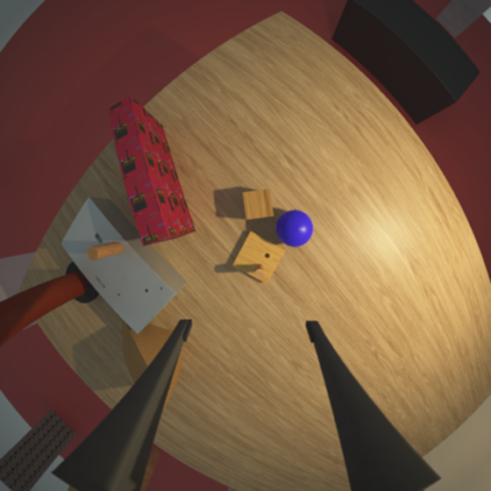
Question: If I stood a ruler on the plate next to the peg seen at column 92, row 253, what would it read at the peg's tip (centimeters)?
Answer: 6.5 centimeters

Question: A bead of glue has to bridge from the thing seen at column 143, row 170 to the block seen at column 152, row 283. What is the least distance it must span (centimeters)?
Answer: 4.2 centimeters

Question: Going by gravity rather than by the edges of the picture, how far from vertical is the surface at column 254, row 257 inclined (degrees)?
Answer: 90 deg

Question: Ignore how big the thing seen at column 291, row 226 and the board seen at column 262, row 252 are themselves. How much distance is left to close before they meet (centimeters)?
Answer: 1.2 centimeters

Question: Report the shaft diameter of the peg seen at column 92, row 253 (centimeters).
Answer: 1.9 centimeters

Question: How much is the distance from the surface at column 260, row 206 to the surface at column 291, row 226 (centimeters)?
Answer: 5.4 centimeters

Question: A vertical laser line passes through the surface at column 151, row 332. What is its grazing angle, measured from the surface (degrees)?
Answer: 0 deg

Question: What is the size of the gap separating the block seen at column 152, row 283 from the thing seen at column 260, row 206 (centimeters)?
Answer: 14.9 centimeters

